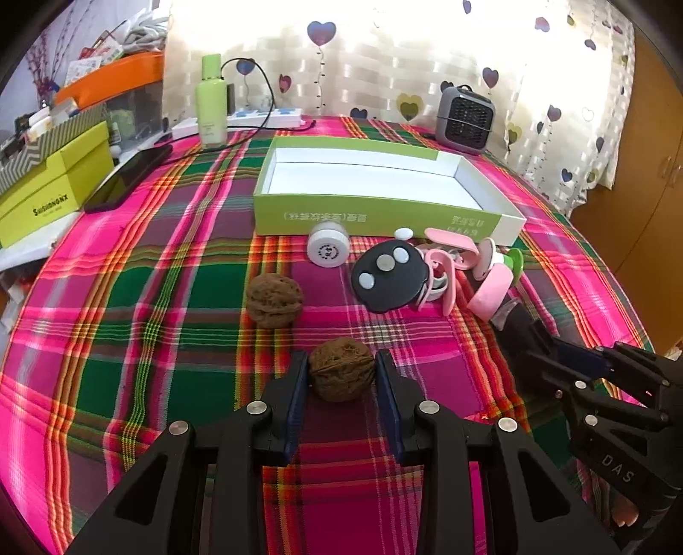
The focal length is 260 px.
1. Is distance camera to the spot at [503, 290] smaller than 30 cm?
yes
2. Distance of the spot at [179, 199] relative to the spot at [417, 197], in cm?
about 24.9 cm
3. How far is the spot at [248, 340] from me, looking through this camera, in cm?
about 13.4 cm
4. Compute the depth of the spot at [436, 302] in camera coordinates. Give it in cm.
about 16.5 cm
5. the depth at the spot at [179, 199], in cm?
about 22.2 cm
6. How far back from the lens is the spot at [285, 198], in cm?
about 16.7 cm
